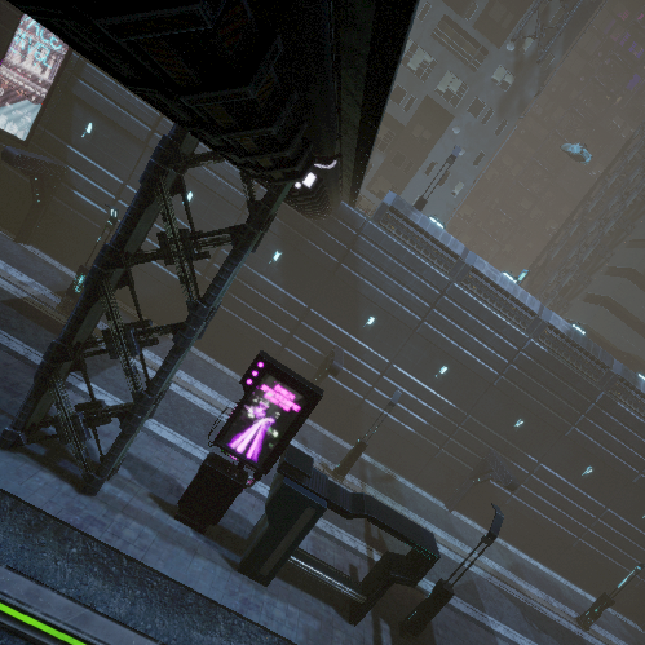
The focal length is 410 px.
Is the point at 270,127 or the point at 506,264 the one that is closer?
the point at 270,127

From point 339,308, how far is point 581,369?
15644 mm

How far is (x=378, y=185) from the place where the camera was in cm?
4108

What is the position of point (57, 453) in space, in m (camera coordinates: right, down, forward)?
(-8.01, 4.01, 12.96)

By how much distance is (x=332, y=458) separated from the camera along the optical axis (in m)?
23.0

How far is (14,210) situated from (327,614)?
26.0 meters

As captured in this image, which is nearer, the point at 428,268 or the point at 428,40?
the point at 428,268

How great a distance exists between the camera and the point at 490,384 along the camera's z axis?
25.1 metres

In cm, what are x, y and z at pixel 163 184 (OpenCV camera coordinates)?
(-380, -332, 1053)

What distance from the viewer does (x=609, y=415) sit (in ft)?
81.3

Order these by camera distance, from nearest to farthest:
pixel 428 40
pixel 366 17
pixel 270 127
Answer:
pixel 366 17
pixel 270 127
pixel 428 40

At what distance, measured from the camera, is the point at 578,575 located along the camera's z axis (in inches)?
1069

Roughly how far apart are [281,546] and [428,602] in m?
5.91

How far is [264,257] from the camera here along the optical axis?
24.3m

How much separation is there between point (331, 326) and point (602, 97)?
59063mm

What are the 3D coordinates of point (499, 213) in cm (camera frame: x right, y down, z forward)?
(2574, -1558, 5913)

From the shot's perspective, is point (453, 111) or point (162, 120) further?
point (453, 111)

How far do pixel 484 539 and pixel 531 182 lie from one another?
57779 millimetres

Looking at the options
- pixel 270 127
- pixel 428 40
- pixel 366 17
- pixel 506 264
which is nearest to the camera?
pixel 366 17

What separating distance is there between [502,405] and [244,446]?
18.6 metres

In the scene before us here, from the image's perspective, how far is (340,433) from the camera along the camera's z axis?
2607 cm

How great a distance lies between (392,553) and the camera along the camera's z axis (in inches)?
543

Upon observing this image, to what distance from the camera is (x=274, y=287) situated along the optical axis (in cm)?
2439
